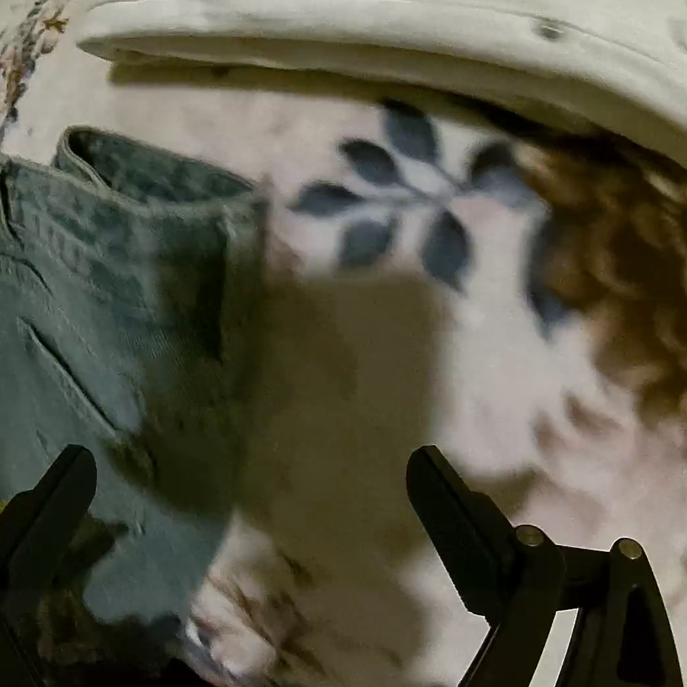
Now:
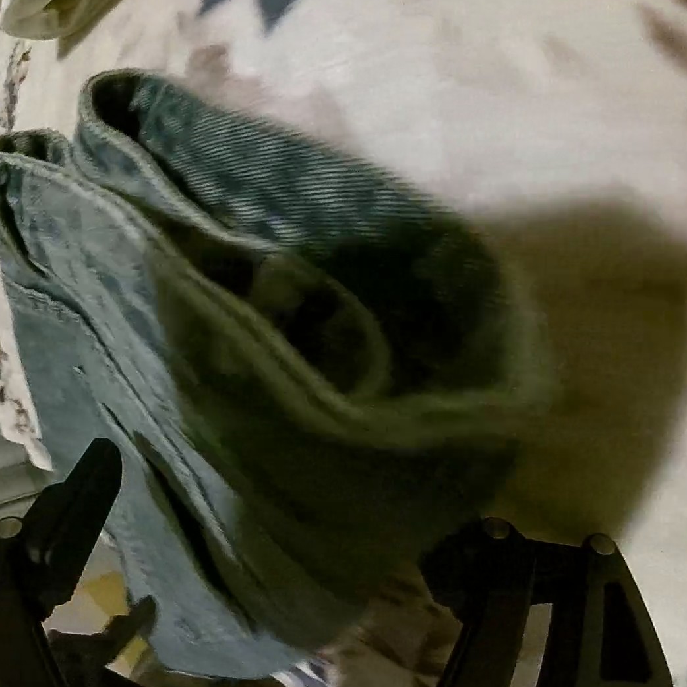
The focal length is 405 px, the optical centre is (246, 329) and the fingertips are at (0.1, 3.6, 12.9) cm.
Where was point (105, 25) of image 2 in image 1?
[179, 103]
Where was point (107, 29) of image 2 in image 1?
[181, 111]
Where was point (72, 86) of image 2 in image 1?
[120, 127]
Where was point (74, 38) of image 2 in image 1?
[135, 75]
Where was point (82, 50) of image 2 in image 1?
[144, 100]
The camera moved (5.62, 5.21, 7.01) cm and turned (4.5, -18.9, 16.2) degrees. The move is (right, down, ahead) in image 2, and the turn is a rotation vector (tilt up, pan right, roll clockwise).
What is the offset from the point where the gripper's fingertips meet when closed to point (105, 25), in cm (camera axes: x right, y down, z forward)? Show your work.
Match in image 1: (179, 103)
Lens distortion: too large to triangulate
Estimated depth ≈ 16.2 cm
Right of the camera ≈ -7.6 cm
Down from the camera ≈ -16.4 cm
From the fingertips = (right, down, depth) − fingertips = (-7.6, -16.4, 16.2) − (0.1, 3.6, 12.9) = (-7.7, -20.0, 3.3) cm
Is that point where the fingertips would close? no
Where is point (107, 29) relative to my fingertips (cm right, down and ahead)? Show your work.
Match in image 1: (181, 111)
Lens distortion: too large to triangulate
Estimated depth ≈ 16.1 cm
Right of the camera ≈ -7.3 cm
Down from the camera ≈ -15.9 cm
From the fingertips = (right, down, depth) − fingertips = (-7.3, -15.9, 16.1) − (0.1, 3.6, 12.9) = (-7.4, -19.5, 3.2) cm
Is that point where the fingertips would close? no
